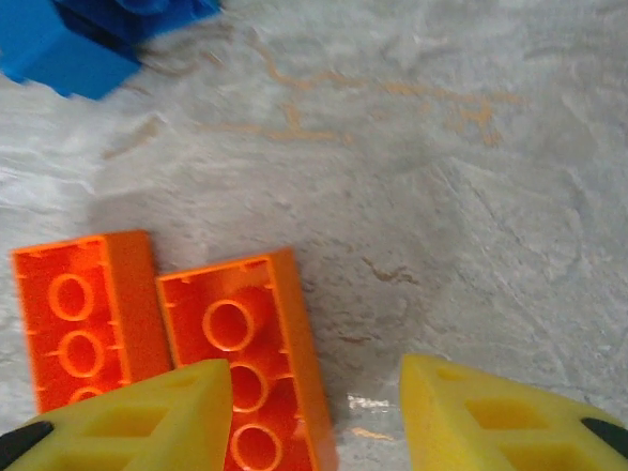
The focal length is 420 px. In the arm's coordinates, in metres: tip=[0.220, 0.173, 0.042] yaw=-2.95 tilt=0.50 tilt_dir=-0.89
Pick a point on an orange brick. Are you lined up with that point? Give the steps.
Orange brick: at (94, 333)
Where the gripper would land: (340, 340)
Offset right in the picture: about -0.065 m
Offset up in the picture: about 0.005 m
Picture right, in the arm's axes = (cos(yaw), sin(yaw)) = (cos(-2.95), sin(-2.95)) = (-0.982, -0.190)
Picture up, in the arm's axes = (-sin(yaw), cos(yaw)) = (0.190, -0.982)
Move = offset right * picture right + offset up * picture up = -0.065 * (-0.982, -0.190) + 0.005 * (0.190, -0.982) = (0.065, 0.007) m
New position = tip + move = (0.220, 0.173) + (0.065, 0.007) = (0.285, 0.180) m
Length of the move = sqrt(0.065^2 + 0.007^2) = 0.065 m
Lined up (within 0.02 m)? 0.065 >= 0.02, so no
